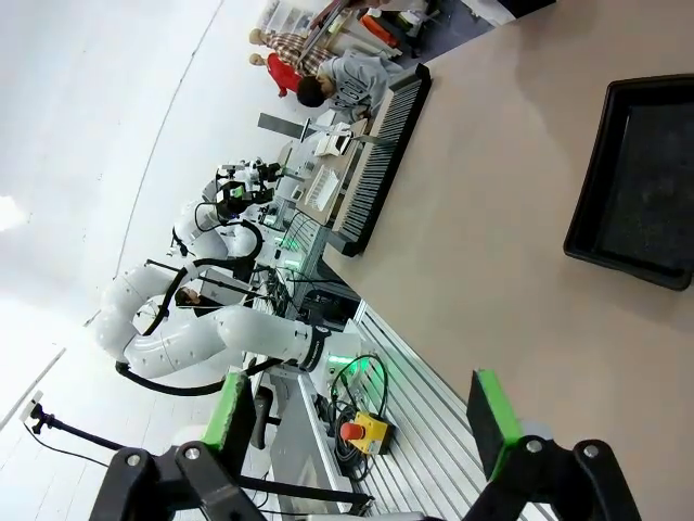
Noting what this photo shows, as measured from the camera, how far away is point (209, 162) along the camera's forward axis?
15.846 ft

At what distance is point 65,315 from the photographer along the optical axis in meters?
3.966

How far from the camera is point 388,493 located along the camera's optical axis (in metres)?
0.724

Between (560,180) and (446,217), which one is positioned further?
(446,217)

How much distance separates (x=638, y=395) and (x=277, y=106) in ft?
17.412

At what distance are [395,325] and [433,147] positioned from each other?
0.350 m

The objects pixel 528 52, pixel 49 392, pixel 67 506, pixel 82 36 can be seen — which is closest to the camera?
pixel 528 52

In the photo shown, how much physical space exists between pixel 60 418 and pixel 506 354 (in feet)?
11.894

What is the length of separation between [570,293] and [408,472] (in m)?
0.536

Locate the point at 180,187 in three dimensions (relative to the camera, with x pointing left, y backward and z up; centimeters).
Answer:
(223.9, -479.3, 108.9)

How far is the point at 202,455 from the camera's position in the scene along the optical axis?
0.092m

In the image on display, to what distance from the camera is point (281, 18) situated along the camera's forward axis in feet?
13.911

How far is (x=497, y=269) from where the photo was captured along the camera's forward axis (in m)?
0.452

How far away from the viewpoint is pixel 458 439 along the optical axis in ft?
2.013

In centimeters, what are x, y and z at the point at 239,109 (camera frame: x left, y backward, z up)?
(145.4, -474.5, 212.1)

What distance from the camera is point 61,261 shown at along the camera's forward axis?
446.8 centimetres

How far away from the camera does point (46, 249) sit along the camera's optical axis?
433.1 cm

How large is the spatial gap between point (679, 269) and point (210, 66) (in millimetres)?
5420

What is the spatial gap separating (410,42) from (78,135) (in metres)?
4.292

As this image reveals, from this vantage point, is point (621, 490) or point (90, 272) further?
point (90, 272)

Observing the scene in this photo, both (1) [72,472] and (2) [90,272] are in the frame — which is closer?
(1) [72,472]

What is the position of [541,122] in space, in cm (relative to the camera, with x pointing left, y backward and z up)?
(-25.2, -44.1, 19.1)

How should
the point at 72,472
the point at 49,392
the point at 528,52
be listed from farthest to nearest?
the point at 49,392, the point at 72,472, the point at 528,52
